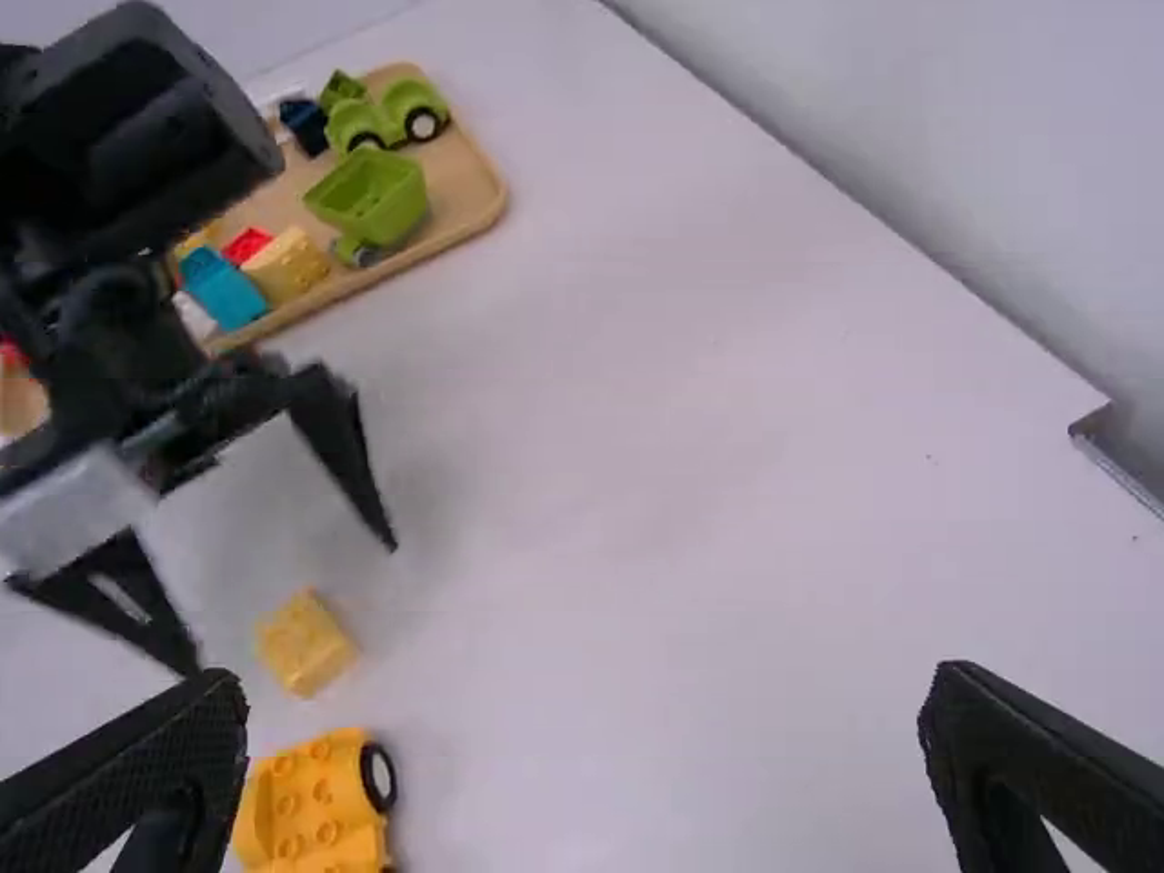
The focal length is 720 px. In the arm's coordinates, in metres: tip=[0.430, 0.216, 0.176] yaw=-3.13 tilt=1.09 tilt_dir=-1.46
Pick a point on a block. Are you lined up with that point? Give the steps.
Block: pixel (304, 646)
Spot straight below the gripper: (702, 870)
Error right in the image ≈ -0.171 m
Error up in the image ≈ 0.090 m
Image right, in the arm's axes = (cos(yaw), sin(yaw)) = (cos(-3.13), sin(-3.13)) = (-1.000, -0.012)
Image up, in the arm's axes = (-sin(yaw), cos(yaw)) = (0.012, -1.000)
Move = error right × image right + error up × image up = -0.171 × (-1.000, -0.012) + 0.090 × (0.012, -1.000) = (0.172, -0.088) m
New position = tip + move = (0.430, 0.216) + (0.172, -0.088) = (0.602, 0.128) m
Length of the move = √(0.172² + (-0.088)²) = 0.193 m
Lined up (within 0.02 m)? 0.193 ≥ 0.02, so no
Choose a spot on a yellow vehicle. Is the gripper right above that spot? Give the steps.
Yellow vehicle: pixel (317, 801)
Spot straight below the gripper: (702, 870)
Error right in the image ≈ -0.148 m
Error up in the image ≈ 0.024 m
Image right, in the arm's axes = (cos(yaw), sin(yaw)) = (cos(-3.13), sin(-3.13)) = (-1.000, -0.012)
Image up, in the arm's axes = (-sin(yaw), cos(yaw)) = (0.012, -1.000)
Move = error right × image right + error up × image up = -0.148 × (-1.000, -0.012) + 0.024 × (0.012, -1.000) = (0.148, -0.022) m
New position = tip + move = (0.430, 0.216) + (0.148, -0.022) = (0.578, 0.194) m
Length of the move = √(0.148² + (-0.022)²) = 0.150 m
Lined up (within 0.02 m)? 0.150 ≥ 0.02, so no
